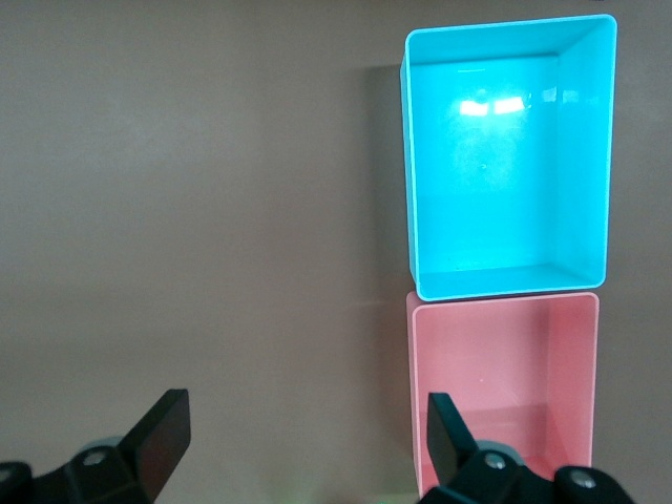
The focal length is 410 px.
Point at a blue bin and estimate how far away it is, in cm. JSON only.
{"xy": [507, 102], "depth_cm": 56.6}
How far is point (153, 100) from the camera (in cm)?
56.0
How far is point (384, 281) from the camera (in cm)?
61.0
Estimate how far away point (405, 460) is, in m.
0.666
